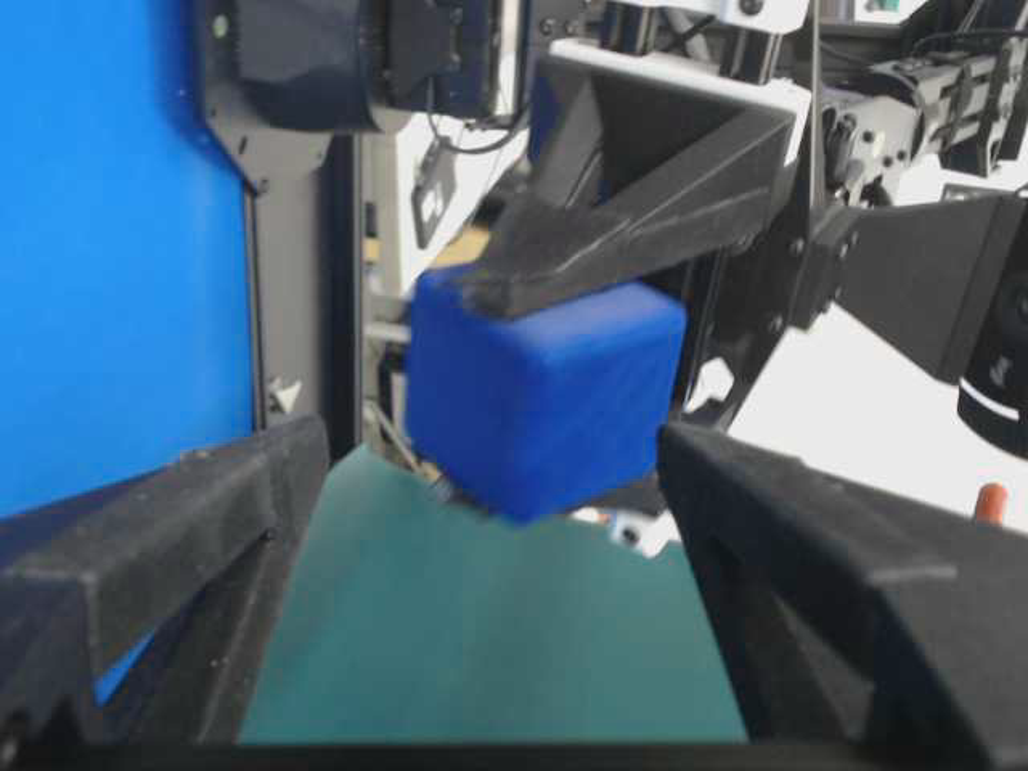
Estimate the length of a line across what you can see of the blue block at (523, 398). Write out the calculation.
True size ≈ 5.1 cm
Endpoints: (408, 389), (666, 410)
Size in pixels = √((666 − 408)² + (410 − 389)²) = 259 px
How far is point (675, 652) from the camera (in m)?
0.71
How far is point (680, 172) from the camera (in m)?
0.21
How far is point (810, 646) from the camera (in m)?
0.12
